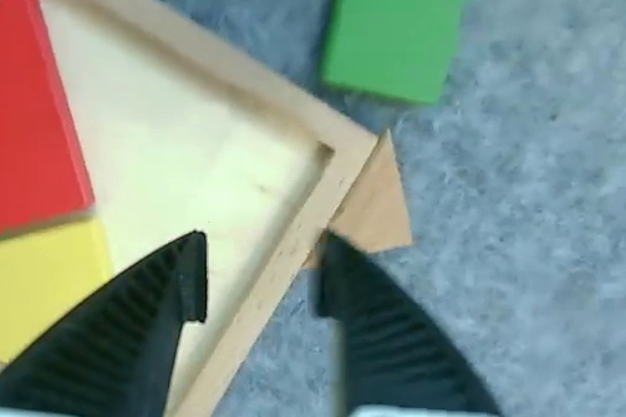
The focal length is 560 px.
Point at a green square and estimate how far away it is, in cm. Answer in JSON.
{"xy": [392, 31], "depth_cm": 15.7}
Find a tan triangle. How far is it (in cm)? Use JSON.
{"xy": [372, 218], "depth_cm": 16.5}
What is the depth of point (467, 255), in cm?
17.2
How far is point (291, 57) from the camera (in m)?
0.166
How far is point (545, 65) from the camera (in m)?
0.168
